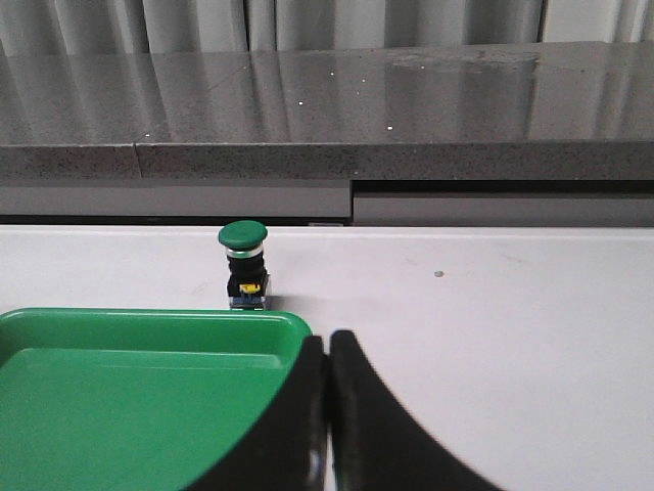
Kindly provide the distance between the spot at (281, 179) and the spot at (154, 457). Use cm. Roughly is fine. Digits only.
30
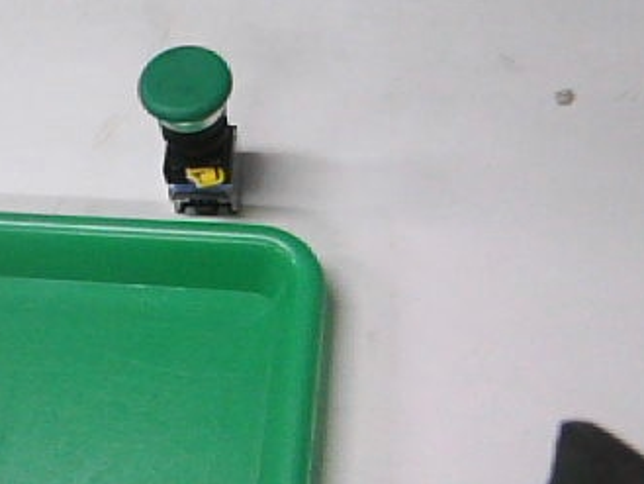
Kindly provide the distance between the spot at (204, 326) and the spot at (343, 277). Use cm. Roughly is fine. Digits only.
6
